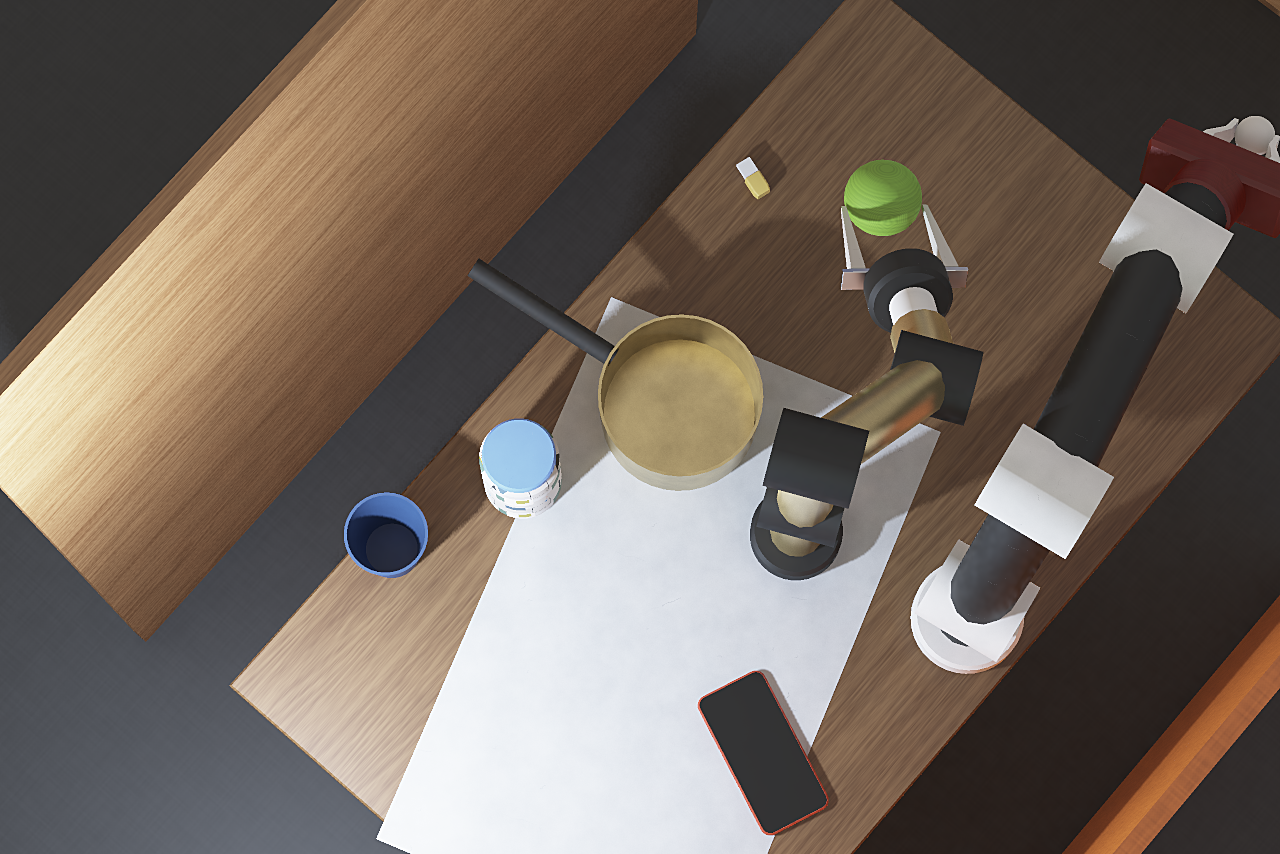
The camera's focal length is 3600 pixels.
the ball seen at column 1254, row 134 z distance from camera	3.55 meters
3D distance between the ball seen at column 1254, row 134 and the pot seen at column 662, row 390	0.68 meters
depth to the plug seen at column 753, row 178	3.83 meters
lens-to-phone seen at column 763, row 753 distance	3.71 meters
estimated depth of the surface at column 443, row 424	4.51 meters
